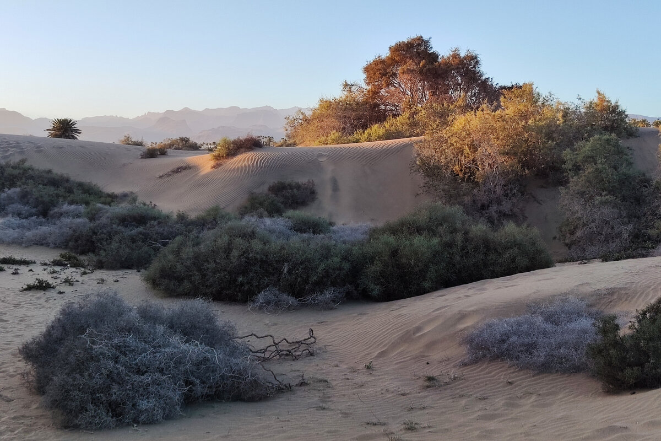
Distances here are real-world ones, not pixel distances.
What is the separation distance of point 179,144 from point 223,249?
109 feet

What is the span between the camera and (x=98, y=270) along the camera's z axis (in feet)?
41.9

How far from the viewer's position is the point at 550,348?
5.86m

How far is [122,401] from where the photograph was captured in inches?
180

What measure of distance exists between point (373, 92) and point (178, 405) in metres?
36.6

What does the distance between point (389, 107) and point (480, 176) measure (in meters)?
20.4

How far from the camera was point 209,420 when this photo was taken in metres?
4.69

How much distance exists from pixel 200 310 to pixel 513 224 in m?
8.30

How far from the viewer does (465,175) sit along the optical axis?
2070 centimetres

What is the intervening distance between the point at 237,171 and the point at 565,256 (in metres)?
15.5

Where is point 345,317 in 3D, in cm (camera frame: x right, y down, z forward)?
(26, 175, 918)

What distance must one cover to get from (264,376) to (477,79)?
37.1m

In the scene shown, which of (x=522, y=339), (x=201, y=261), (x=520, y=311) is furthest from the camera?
(x=201, y=261)

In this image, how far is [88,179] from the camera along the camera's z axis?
2883 centimetres

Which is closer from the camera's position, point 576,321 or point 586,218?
point 576,321

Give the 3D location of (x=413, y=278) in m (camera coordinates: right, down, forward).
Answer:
(1.69, 1.19, 10.34)

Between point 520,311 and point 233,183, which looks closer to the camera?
point 520,311

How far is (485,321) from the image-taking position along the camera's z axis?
7.00 meters

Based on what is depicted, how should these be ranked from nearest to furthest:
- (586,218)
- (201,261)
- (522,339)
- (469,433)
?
(469,433)
(522,339)
(201,261)
(586,218)

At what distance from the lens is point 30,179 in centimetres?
2273

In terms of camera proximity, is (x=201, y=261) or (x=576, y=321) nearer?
(x=576, y=321)

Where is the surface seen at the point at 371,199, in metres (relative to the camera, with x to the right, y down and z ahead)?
(1.87, -0.94, 23.06)

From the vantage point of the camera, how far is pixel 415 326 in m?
7.57
